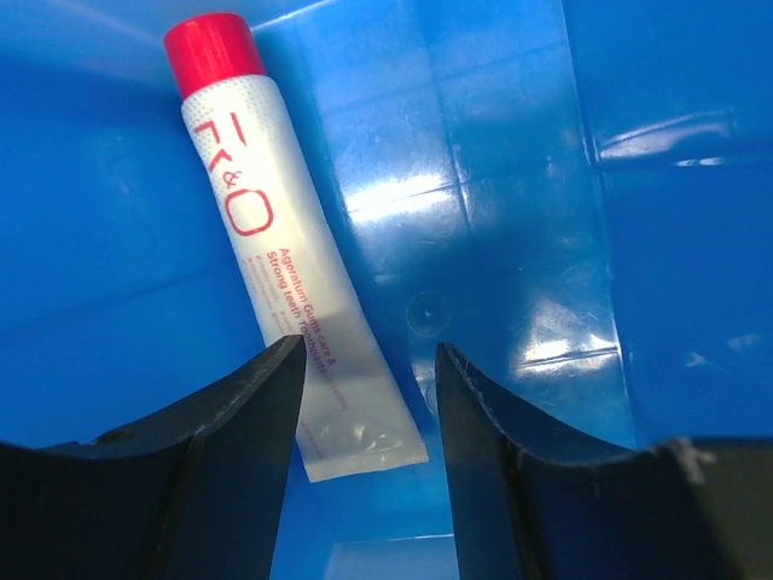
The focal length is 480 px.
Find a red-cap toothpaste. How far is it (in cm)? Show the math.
Pixel: (272, 254)
Edges: (239, 264), (331, 232)
Apparent size = sqrt((331 - 239)**2 + (264 - 232)**2) = 97 px
Actual size ~ 3.0 cm
Distance from the camera = focal length * actual size / apparent size = 480 * 3.0 / 97 = 14.8 cm
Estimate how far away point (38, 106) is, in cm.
10.4
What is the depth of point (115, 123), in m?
0.126
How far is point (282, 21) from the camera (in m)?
0.154
